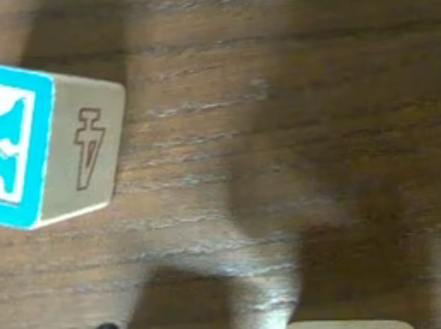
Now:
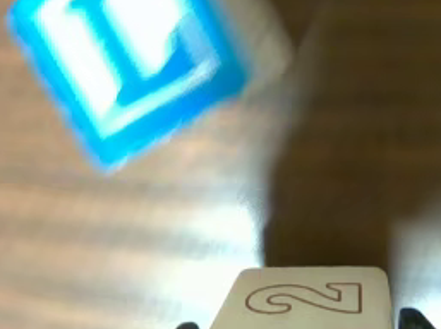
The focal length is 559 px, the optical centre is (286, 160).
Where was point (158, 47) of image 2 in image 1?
out of view
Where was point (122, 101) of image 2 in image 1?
out of view
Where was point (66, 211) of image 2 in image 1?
out of view
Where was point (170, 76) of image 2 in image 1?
out of view
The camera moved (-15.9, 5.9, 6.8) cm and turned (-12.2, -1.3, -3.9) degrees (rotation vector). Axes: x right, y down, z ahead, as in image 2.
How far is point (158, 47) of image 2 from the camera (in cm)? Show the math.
Match in image 1: out of view, so can't triangulate
Estimated depth ≈ 8.4 cm
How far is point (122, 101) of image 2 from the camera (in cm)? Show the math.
Match in image 1: out of view, so can't triangulate
Estimated depth ≈ 8.7 cm
